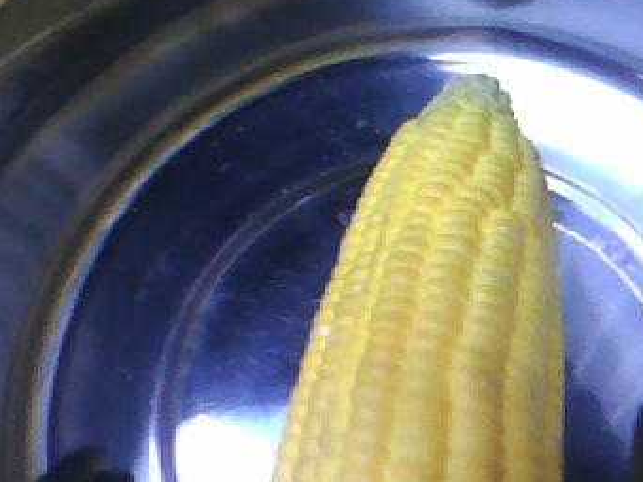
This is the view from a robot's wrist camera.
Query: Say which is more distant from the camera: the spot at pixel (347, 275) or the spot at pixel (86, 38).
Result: the spot at pixel (86, 38)
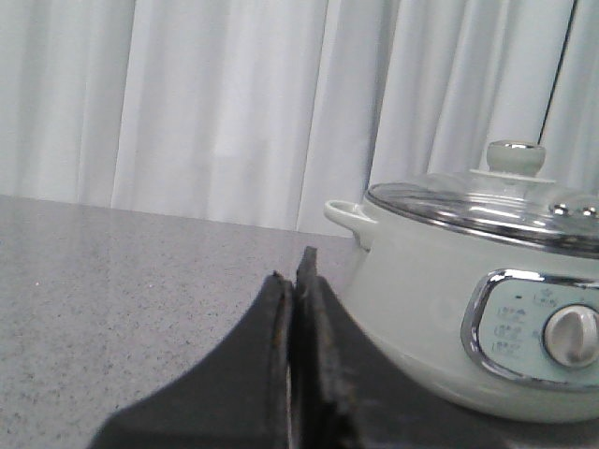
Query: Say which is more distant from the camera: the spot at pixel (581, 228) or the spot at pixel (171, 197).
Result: the spot at pixel (171, 197)
